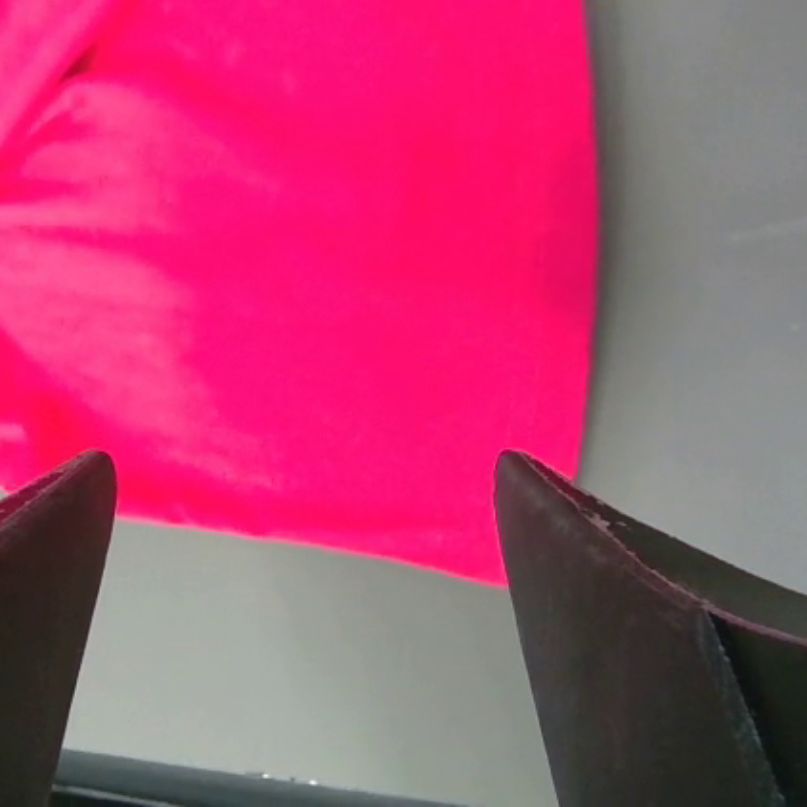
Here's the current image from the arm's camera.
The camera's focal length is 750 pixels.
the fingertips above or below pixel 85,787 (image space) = above
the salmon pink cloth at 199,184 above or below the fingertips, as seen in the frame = above
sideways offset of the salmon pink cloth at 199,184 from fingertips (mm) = left by 34
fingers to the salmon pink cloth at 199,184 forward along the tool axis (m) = 0.113
